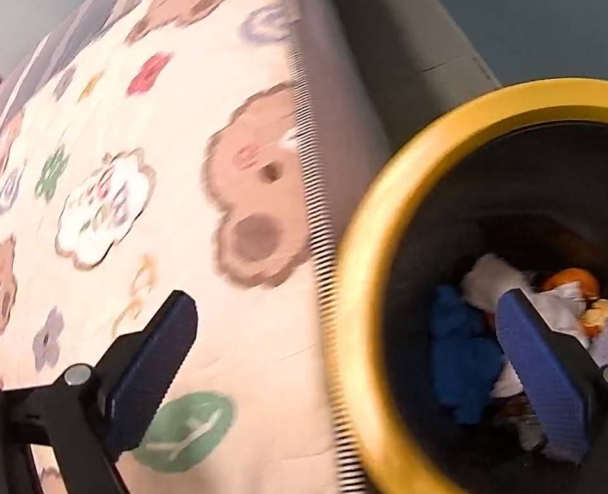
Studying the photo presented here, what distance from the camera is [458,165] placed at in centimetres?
21.7

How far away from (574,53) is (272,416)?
572 millimetres

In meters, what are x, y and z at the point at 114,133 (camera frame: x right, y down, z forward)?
(-0.253, -0.138, 0.456)

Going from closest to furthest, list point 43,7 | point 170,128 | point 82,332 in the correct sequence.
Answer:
point 82,332 → point 170,128 → point 43,7

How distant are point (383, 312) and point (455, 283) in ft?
0.426

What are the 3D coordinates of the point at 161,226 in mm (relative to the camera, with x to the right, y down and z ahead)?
(-127, -15, 333)

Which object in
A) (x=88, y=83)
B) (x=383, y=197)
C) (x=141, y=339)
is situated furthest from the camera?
(x=88, y=83)

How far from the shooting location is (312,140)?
313 millimetres

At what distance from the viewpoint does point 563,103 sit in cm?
18.6

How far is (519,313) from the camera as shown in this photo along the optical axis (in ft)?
0.326

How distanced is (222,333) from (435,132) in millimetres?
187

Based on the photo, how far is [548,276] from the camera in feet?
1.184

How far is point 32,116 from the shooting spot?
67.8 cm

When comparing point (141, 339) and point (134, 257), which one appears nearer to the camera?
point (141, 339)

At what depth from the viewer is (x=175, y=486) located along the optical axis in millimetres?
222

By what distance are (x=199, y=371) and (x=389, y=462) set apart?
143mm

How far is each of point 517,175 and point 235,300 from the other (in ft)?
0.689

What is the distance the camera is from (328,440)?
200 millimetres

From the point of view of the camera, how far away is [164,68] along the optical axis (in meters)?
0.449

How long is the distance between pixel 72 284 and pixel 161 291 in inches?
6.73

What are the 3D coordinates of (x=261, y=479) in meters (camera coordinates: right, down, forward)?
(-0.028, 0.138, 0.202)

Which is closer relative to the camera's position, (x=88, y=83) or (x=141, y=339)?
(x=141, y=339)
